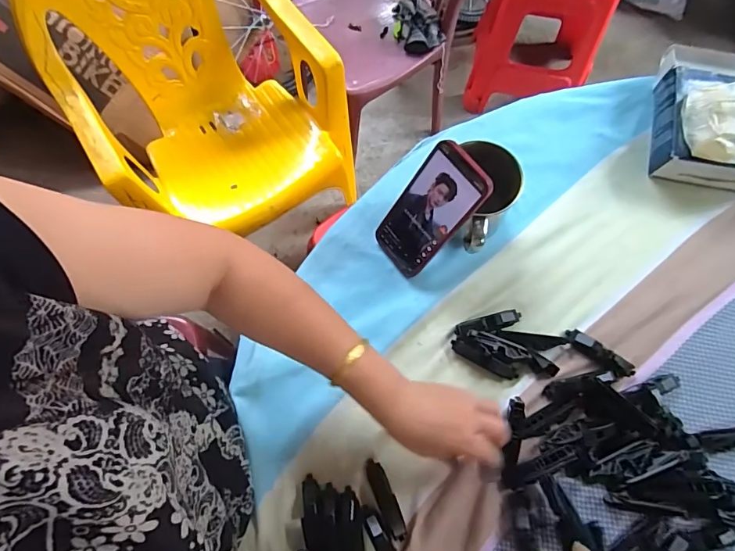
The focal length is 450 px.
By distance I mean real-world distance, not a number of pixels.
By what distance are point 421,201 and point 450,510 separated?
1.095 ft

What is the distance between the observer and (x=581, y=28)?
4.428 feet

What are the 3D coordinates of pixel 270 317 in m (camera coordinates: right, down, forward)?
(-0.085, 0.037, 0.387)

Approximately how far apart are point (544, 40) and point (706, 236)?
63.46 inches

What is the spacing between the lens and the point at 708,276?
0.550 m

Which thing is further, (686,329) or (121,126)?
(121,126)

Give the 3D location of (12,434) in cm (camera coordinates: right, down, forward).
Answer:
(-15.5, 7.0, 19.4)

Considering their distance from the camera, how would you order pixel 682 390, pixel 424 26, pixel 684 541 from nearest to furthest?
pixel 684 541, pixel 682 390, pixel 424 26

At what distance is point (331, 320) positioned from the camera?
40.2cm

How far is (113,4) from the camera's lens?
0.991 meters

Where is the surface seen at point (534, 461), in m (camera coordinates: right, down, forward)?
(0.177, 0.197, 0.474)

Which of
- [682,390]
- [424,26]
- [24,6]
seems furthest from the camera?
[424,26]

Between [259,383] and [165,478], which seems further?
[259,383]

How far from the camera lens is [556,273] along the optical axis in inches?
21.97

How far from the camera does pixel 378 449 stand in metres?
0.488

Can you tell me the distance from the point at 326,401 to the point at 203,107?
1.003m

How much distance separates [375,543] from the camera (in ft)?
1.483

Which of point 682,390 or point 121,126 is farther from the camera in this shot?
point 121,126

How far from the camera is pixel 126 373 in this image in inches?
10.84

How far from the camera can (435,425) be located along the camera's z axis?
40.0 centimetres

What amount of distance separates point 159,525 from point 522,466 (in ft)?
1.223

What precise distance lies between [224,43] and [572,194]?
3.256 feet

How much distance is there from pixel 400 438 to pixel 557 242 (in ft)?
1.071
